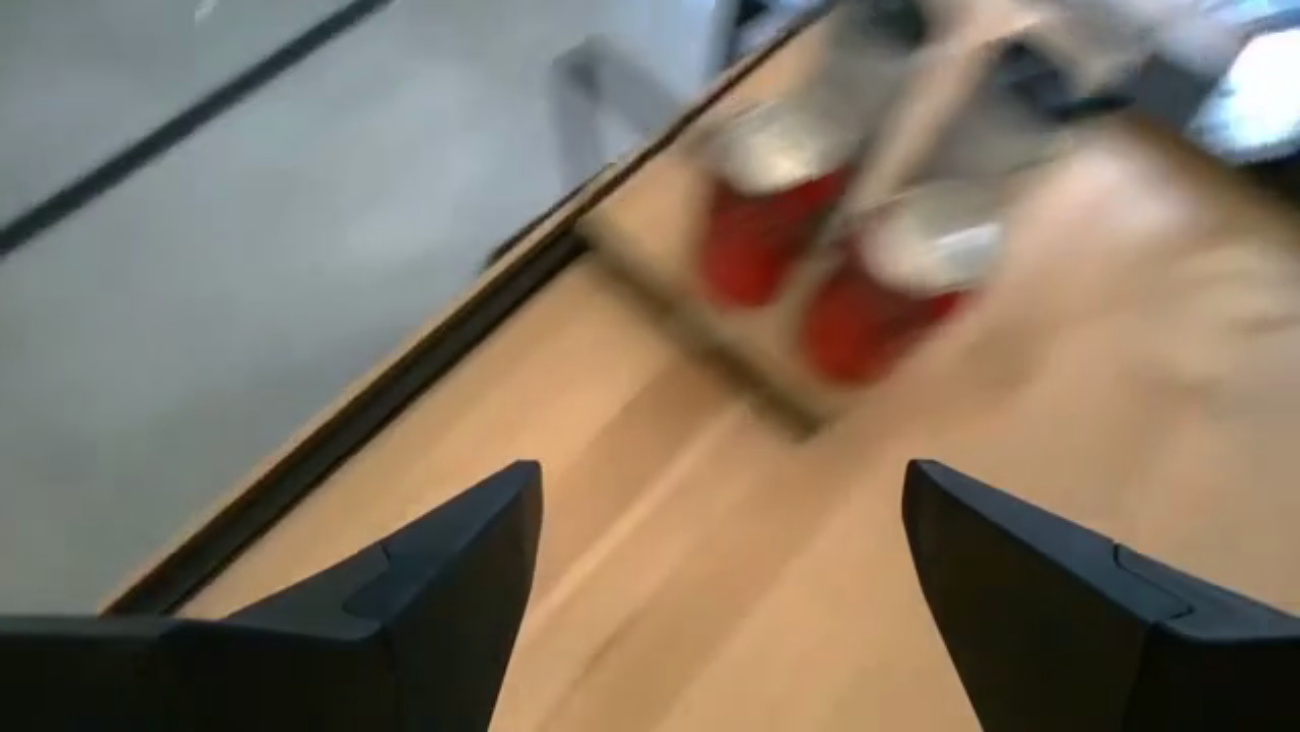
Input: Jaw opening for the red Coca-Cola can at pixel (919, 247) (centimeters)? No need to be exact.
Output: 6 centimetres.
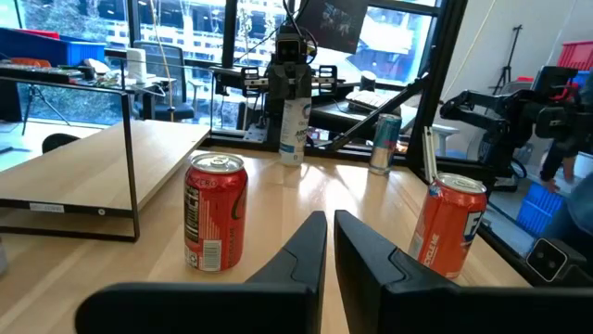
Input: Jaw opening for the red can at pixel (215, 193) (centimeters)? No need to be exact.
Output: 6 centimetres.
